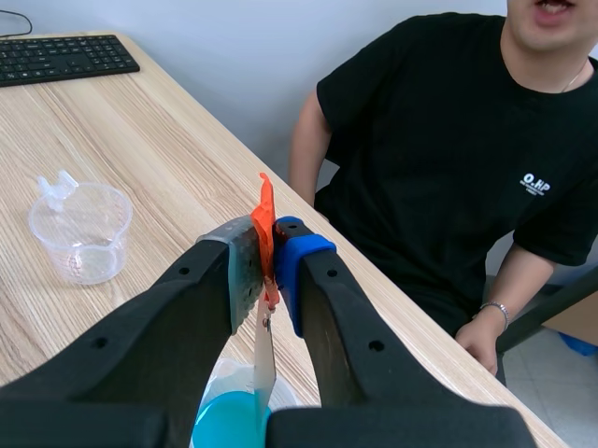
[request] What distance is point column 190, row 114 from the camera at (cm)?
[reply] Around 67.0 cm.
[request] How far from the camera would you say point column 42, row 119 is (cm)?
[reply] Around 55.7 cm.
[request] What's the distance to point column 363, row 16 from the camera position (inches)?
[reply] The camera is 31.0 in from point column 363, row 16.
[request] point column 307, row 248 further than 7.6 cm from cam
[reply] Yep.
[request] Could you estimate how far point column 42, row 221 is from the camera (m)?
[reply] The depth is 0.370 m.
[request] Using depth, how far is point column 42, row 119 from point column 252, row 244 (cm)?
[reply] Around 61.1 cm.
